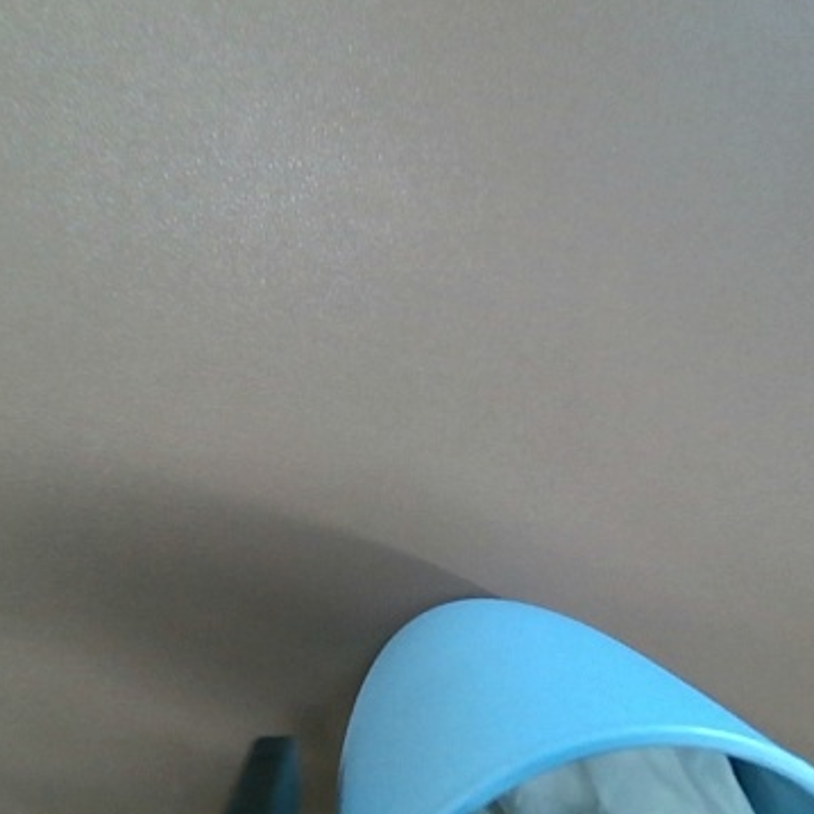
Query: Tell me whether the matte light-blue cup at 490,692 is left or right of the end effector. Reply in plain English.
Result: Measured against the claw, the matte light-blue cup at 490,692 lies right.
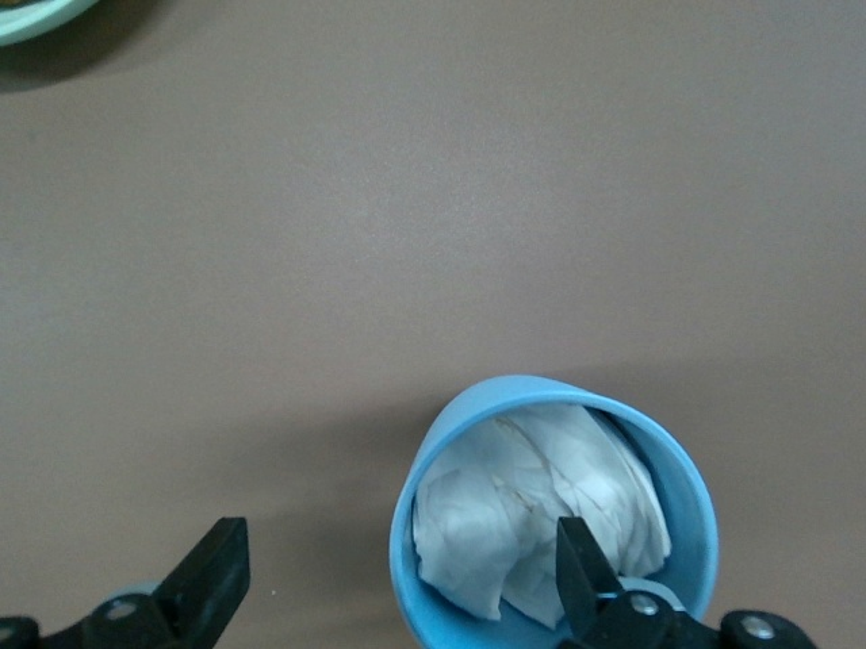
Query: Tell me whether the matte light-blue cup at 437,622 is left or right of the end effector. Reply in plain English.
Result: Measured against the claw, the matte light-blue cup at 437,622 lies right.
